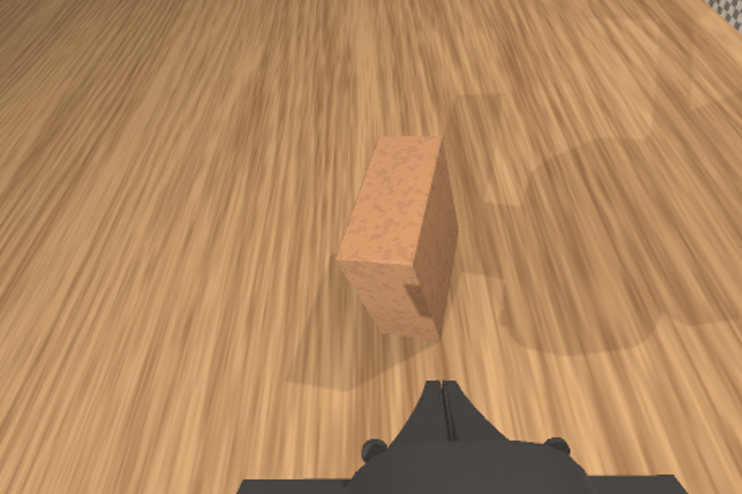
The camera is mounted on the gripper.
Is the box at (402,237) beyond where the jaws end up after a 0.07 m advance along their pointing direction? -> No.
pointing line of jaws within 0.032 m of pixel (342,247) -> No.
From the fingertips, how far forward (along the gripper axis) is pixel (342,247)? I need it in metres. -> About 0.031 m.
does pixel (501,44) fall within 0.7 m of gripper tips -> Yes.
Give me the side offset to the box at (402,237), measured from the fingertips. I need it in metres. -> 0.012 m to the left.
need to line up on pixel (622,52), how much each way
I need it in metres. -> 0.147 m to the right, 0.133 m up.
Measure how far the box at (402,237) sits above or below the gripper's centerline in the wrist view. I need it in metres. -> 0.042 m up.
